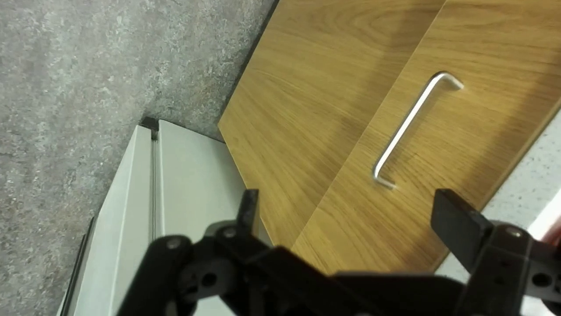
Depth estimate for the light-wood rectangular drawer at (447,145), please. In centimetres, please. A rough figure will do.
roughly 27 cm

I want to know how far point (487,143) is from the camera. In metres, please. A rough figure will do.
roughly 0.24 m

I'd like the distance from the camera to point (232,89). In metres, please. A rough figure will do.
roughly 1.00 m

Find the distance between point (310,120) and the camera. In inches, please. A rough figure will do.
roughly 19 in

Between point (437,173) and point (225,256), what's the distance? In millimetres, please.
roughly 217 mm

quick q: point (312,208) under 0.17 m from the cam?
no

